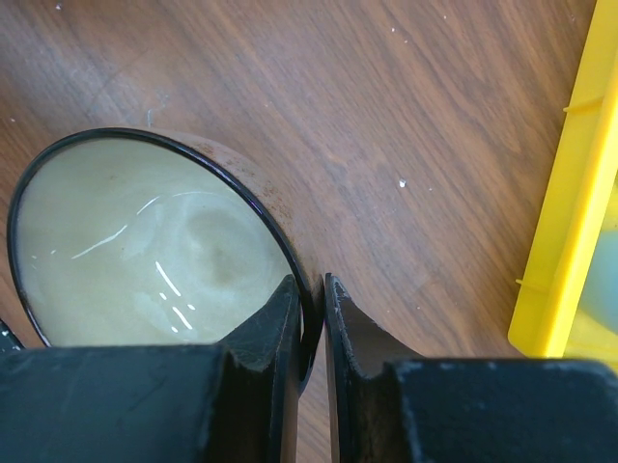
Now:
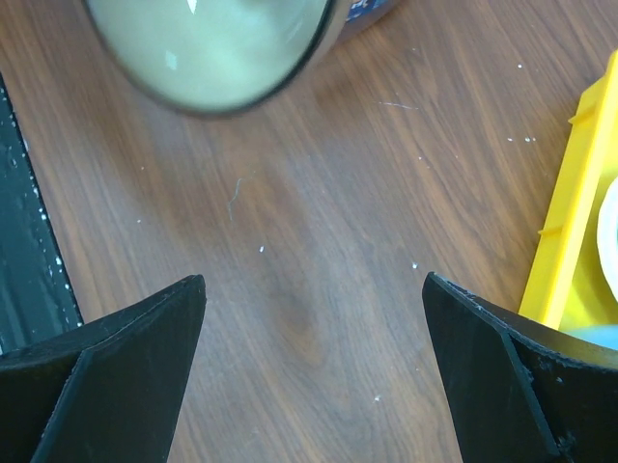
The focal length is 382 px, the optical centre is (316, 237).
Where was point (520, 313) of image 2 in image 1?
[542, 220]
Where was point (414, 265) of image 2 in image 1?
[402, 183]
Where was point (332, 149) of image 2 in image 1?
[267, 39]
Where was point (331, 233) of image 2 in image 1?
[287, 161]
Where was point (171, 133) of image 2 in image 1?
[35, 60]
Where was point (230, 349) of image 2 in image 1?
hidden
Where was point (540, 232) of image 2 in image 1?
[565, 110]
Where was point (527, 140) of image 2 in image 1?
out of view
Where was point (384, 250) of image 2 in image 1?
[360, 170]
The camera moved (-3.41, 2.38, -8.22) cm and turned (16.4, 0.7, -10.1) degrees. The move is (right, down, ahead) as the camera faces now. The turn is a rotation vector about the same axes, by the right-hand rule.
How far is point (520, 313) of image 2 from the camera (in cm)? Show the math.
Same point in image 1: (542, 220)
Lens distortion: small
Corrected for the turn = (542, 220) rotated by (-16.4, -0.7, 10.1) degrees = (535, 372)
Parallax in y = 372 - 313 = 59 px
Pixels from centre = 372 - 237 = 135 px
Depth = (focal length * move down - pixels from centre * move ahead) / parallax = (382 * 2.38 - 135 * (-8.22)) / 59 = (909.16 - (-1109.7)) / 59 = 2018.86 / 59 = 34.2 cm
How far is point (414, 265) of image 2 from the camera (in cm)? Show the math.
Same point in image 1: (402, 183)
Lens distortion: small
Corrected for the turn = (402, 183) rotated by (-16.4, -0.7, 10.1) degrees = (396, 308)
Parallax in y = 308 - 265 = 43 px
Pixels from centre = 308 - 237 = 71 px
Depth = (focal length * move down - pixels from centre * move ahead) / parallax = (382 * 2.38 - 71 * (-8.22)) / 43 = (909.16 - (-583.62)) / 43 = 1492.78 / 43 = 34.7 cm
